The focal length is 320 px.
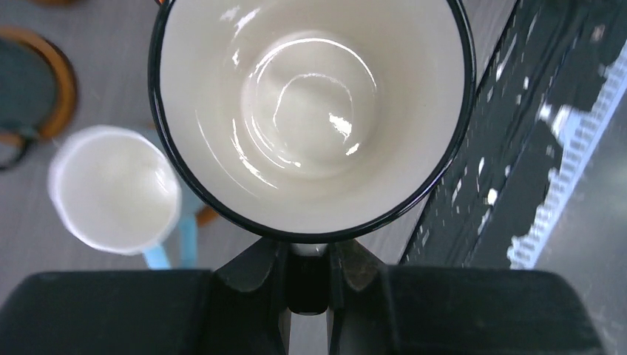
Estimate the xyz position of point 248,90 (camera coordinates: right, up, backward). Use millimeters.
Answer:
(-21, 30, -106)

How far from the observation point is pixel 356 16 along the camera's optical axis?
97mm

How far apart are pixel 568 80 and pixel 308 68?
12.61 inches

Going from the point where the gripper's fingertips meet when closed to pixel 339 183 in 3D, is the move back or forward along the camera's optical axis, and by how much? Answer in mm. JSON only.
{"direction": "back", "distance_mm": 48}

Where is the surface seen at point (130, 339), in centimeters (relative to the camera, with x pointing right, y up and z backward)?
(-1.7, -1.5, -3.0)

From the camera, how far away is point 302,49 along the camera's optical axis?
0.106m

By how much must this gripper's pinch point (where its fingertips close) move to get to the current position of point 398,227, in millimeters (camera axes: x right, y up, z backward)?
(90, -31, -179)

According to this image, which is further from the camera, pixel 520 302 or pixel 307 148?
pixel 307 148

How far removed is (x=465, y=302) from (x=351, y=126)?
8.4cm

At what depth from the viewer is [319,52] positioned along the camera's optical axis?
10.6cm

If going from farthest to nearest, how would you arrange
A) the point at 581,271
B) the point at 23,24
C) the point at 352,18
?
the point at 581,271 → the point at 23,24 → the point at 352,18

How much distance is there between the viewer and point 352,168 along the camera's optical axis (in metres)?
0.104

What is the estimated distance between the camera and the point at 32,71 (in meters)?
0.272

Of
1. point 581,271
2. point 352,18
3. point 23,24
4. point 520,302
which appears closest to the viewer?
point 520,302

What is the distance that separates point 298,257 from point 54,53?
1.116ft

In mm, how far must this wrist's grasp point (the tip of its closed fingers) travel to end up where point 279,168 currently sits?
48

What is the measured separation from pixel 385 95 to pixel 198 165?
63mm

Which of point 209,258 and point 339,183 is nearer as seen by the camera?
point 339,183

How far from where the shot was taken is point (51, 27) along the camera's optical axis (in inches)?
11.89

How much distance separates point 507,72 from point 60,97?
1.402 ft

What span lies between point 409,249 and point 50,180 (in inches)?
14.78

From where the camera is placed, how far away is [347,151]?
0.110 meters

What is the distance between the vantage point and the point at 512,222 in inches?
12.70

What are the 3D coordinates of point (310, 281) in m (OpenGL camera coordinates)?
(-0.001, -0.031, -0.099)

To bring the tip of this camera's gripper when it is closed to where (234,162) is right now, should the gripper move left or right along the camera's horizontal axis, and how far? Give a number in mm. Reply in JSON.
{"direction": "left", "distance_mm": 22}

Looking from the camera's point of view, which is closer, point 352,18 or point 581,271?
point 352,18

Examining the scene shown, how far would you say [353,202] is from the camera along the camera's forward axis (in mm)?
93
